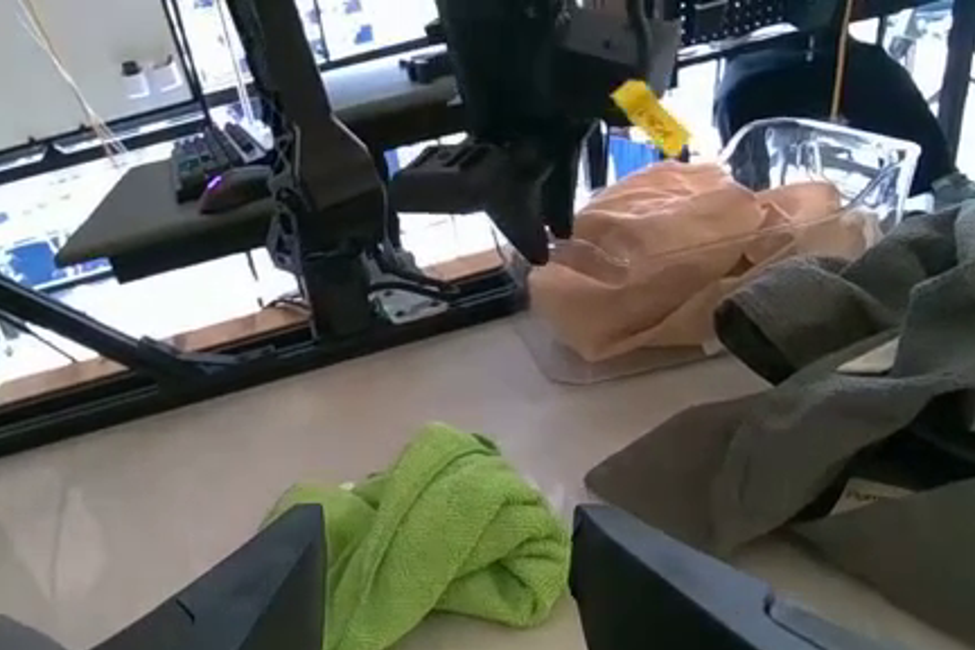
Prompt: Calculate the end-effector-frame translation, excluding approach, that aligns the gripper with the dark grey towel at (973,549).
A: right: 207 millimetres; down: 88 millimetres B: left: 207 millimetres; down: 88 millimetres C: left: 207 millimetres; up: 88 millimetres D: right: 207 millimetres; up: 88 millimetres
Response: A

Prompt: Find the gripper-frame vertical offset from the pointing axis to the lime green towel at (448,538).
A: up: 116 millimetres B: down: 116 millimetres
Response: B

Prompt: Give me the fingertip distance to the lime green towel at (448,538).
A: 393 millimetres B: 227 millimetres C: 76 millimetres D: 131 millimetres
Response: B

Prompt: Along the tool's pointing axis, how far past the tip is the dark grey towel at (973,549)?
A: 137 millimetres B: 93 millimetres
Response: A

